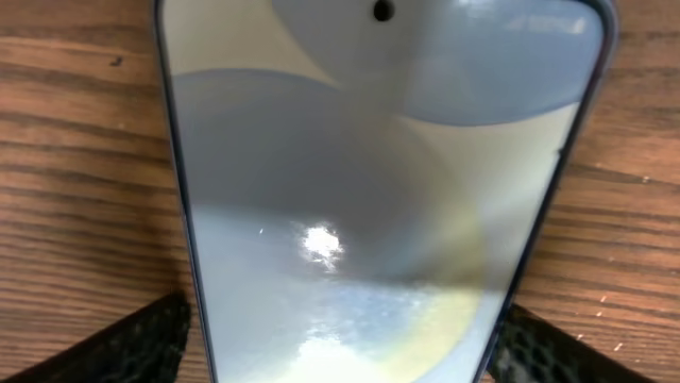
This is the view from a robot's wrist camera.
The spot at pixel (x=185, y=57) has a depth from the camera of 6.5 cm.
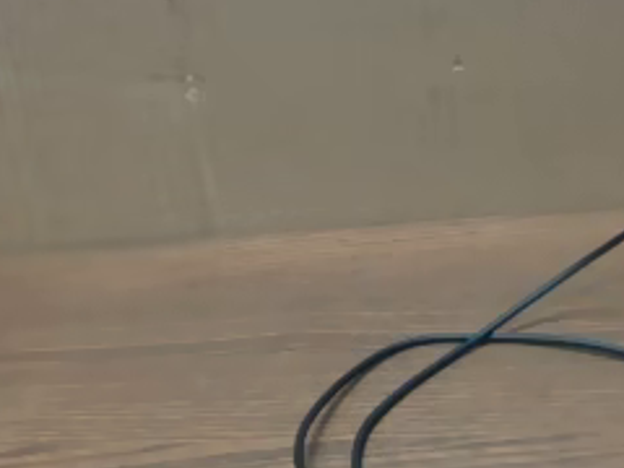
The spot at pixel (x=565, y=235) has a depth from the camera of 55.9 cm.
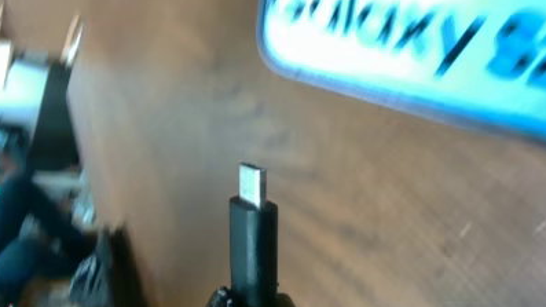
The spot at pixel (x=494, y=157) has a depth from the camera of 14.5 cm.
